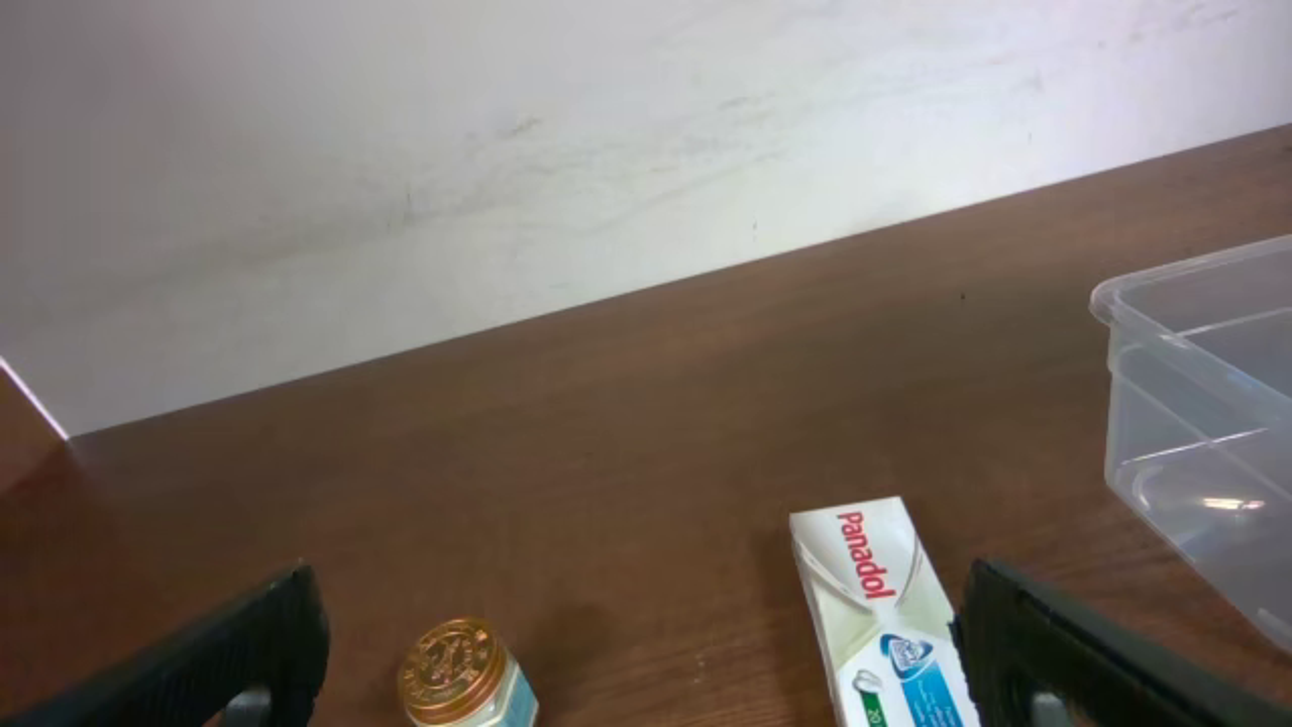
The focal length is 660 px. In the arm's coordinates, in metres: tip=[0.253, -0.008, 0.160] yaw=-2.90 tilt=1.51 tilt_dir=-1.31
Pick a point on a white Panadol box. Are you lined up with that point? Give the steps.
White Panadol box: pixel (877, 598)
Where the gripper would land if lowered vertically: below the image
Error right in the image ~ 0.058 m
Error up in the image ~ 0.108 m
Image right, in the arm's axes = (cos(yaw), sin(yaw)) = (cos(-2.90), sin(-2.90)) = (-0.971, -0.239)
Image up, in the arm's axes = (-sin(yaw), cos(yaw)) = (0.239, -0.971)
Move = error right * image right + error up * image up = 0.058 * (-0.971, -0.239) + 0.108 * (0.239, -0.971) = (-0.031, -0.119) m
Target = tip + move = (0.253, -0.008) + (-0.031, -0.119) = (0.222, -0.127) m
Length of the move = sqrt((-0.031)**2 + (-0.119)**2) = 0.123 m
Lined up (within 0.02 m)? 0.123 >= 0.02, so no
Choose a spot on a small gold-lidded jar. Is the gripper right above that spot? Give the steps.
Small gold-lidded jar: pixel (465, 687)
Where the gripper would land if lowered vertically: below the image
Error right in the image ~ -0.093 m
Error up in the image ~ 0.078 m
Image right, in the arm's axes = (cos(yaw), sin(yaw)) = (cos(-2.90), sin(-2.90)) = (-0.971, -0.239)
Image up, in the arm's axes = (-sin(yaw), cos(yaw)) = (0.239, -0.971)
Move = error right * image right + error up * image up = -0.093 * (-0.971, -0.239) + 0.078 * (0.239, -0.971) = (0.109, -0.054) m
Target = tip + move = (0.253, -0.008) + (0.109, -0.054) = (0.362, -0.062) m
Length of the move = sqrt(0.109**2 + (-0.054)**2) = 0.122 m
Lined up (within 0.02 m)? 0.122 >= 0.02, so no
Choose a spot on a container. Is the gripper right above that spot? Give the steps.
Container: pixel (1196, 314)
Where the gripper would land if lowered vertically: below the image
Error right in the image ~ 0.218 m
Error up in the image ~ 0.187 m
Image right, in the arm's axes = (cos(yaw), sin(yaw)) = (cos(-2.90), sin(-2.90)) = (-0.971, -0.239)
Image up, in the arm's axes = (-sin(yaw), cos(yaw)) = (0.239, -0.971)
Move = error right * image right + error up * image up = 0.218 * (-0.971, -0.239) + 0.187 * (0.239, -0.971) = (-0.167, -0.234) m
Target = tip + move = (0.253, -0.008) + (-0.167, -0.234) = (0.086, -0.242) m
Length of the move = sqrt((-0.167)**2 + (-0.234)**2) = 0.287 m
Lined up (within 0.02 m)? 0.287 >= 0.02, so no
